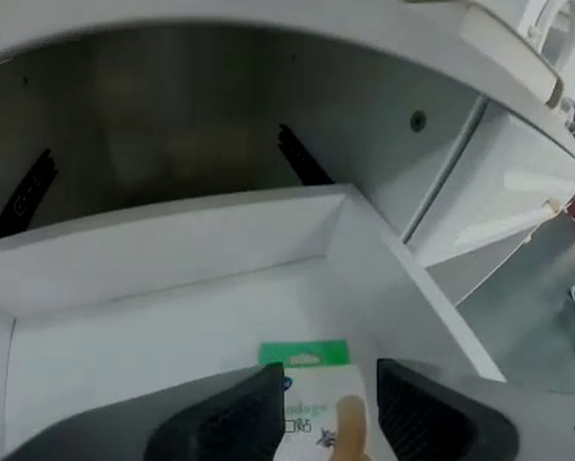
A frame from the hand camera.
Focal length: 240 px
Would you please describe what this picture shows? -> The picture shows an open white drawer beneath a curved surface, with dark gripper fingers around a small white packet that has a green top and a tan strip pictured on it.
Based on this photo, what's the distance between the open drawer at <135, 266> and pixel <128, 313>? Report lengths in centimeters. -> About 4.4cm
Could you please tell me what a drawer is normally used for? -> A drawer is normally used for storing things neatly out of the way.
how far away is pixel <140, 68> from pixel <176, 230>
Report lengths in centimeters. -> About 36.5cm
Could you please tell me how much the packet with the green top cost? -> I'm sorry, but the photo doesn't show what the packet cost, so I can't tell.
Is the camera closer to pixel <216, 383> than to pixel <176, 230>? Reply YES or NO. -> YES
